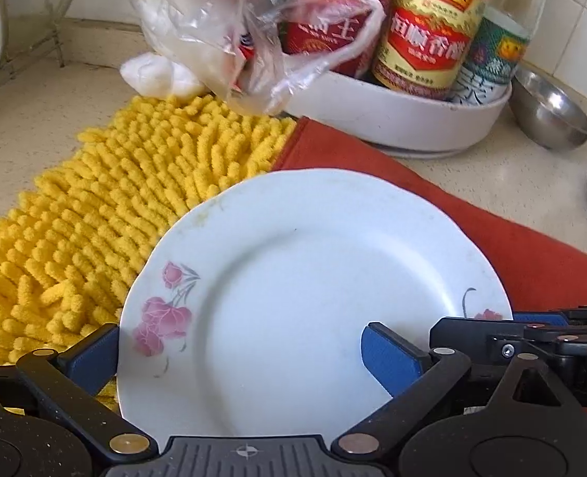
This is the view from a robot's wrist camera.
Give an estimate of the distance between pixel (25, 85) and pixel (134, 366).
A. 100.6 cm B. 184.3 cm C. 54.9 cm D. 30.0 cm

D.

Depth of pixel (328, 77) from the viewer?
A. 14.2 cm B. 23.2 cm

B.

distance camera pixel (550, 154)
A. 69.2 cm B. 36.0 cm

B.

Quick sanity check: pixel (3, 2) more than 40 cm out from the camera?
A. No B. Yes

A.

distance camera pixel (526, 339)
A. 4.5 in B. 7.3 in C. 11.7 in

A.

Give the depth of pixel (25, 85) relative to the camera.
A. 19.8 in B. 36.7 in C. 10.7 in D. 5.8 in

C.

